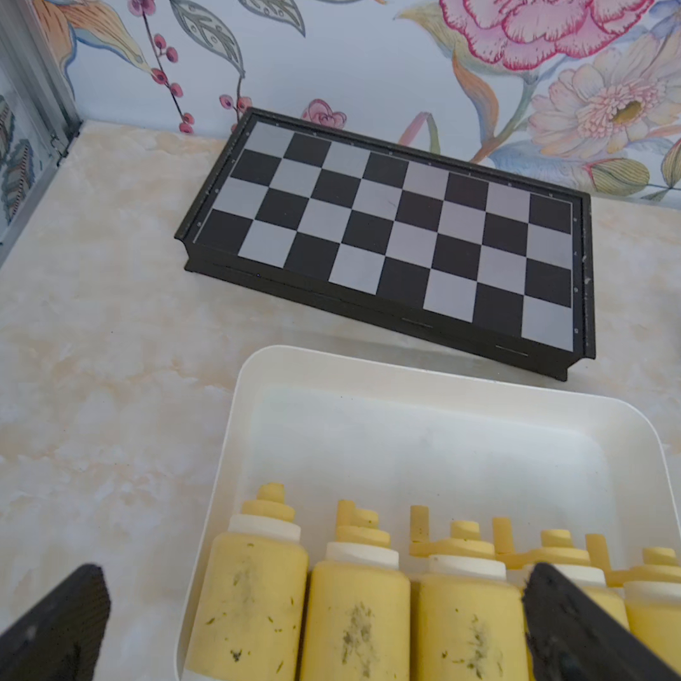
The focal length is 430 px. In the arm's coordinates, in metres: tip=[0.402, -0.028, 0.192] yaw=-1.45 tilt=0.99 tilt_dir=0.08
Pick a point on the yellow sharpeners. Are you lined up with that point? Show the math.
Yellow sharpeners: at (248, 609)
Going straight down, the gripper lands at: (304, 601)
Error right in the picture: about -0.024 m
Error up in the picture: about -0.003 m
Picture right, in the arm's axes = (cos(yaw), sin(yaw)) = (cos(-1.45), sin(-1.45)) = (0.121, -0.993)
Picture up, in the arm's axes = (-sin(yaw), cos(yaw)) = (0.993, 0.121)
Move = error right * picture right + error up * picture up = -0.024 * (0.121, -0.993) + (-0.003) * (0.993, 0.121) = (-0.006, 0.023) m
Goal = tip + move = (0.402, -0.028) + (-0.006, 0.023) = (0.396, -0.005) m
Distance to move = sqrt((-0.006)^2 + 0.023^2) = 0.024 m
Lined up (within 0.02 m)? 0.024 >= 0.02, so no
